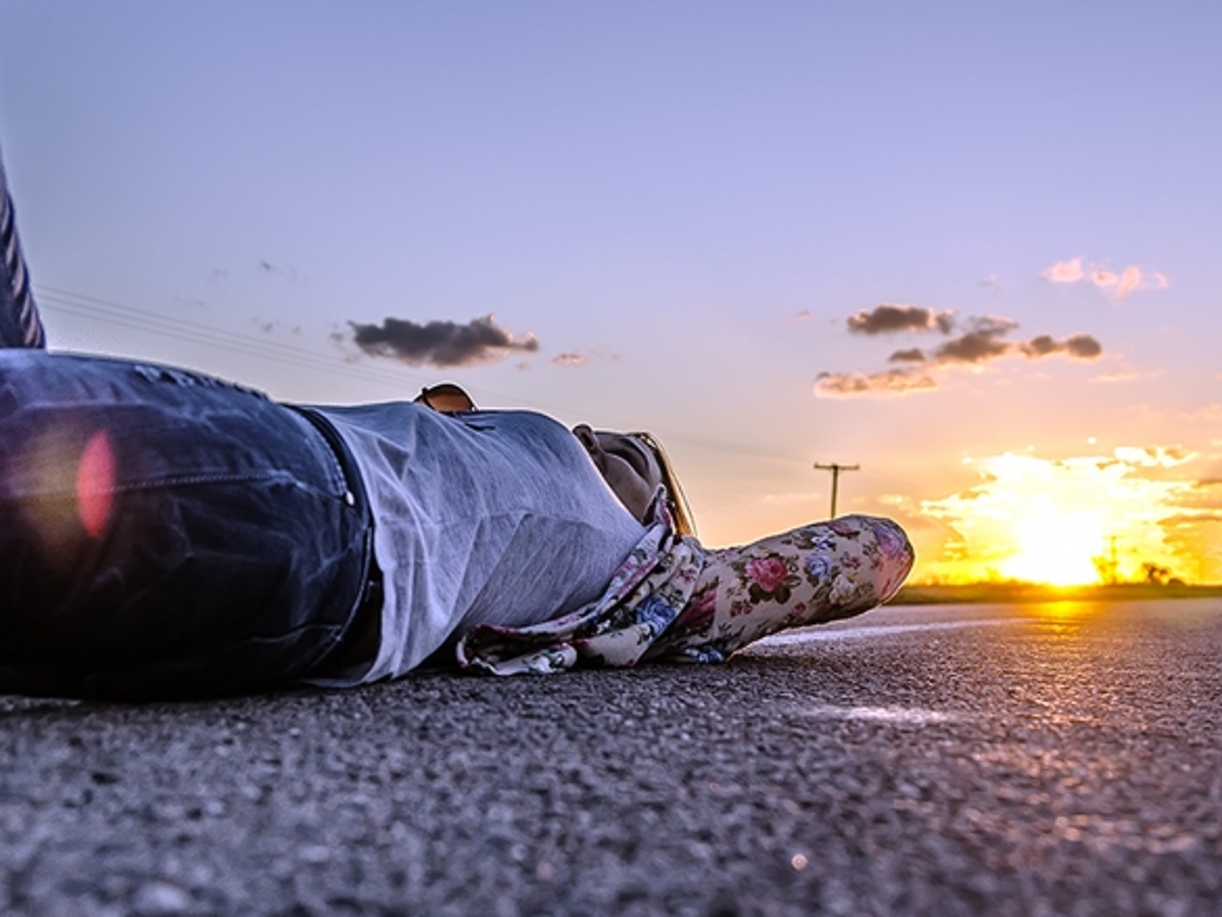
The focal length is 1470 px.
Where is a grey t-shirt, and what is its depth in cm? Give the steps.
Location: (475, 525)
Edge pixels: (370, 508), (638, 537)
Size in the image = √((638 − 370)² + (537 − 508)²) = 270 px
Physical size ≈ 36.0 cm
Depth = focal length × physical size / size in the image = 1470 × 36.0 / 270 = 196.0 cm
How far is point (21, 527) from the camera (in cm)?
136.9
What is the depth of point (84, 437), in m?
1.417
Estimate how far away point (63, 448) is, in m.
1.400
